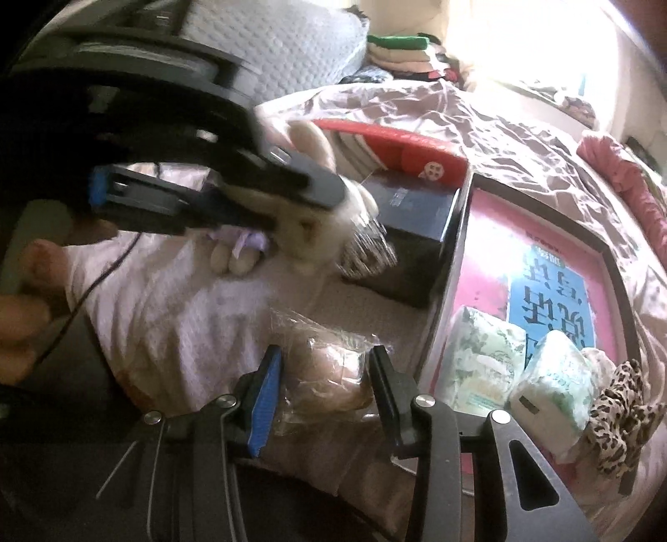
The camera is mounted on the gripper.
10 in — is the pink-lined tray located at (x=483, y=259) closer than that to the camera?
Yes.
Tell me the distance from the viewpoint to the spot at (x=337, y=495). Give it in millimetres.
Approx. 117 mm.
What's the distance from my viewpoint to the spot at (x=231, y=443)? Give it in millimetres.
Approx. 58 mm.
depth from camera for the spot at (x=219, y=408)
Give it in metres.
Approx. 0.069 m.
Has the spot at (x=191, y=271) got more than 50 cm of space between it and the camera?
No.
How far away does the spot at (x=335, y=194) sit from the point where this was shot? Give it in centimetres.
Approx. 10.6 cm.
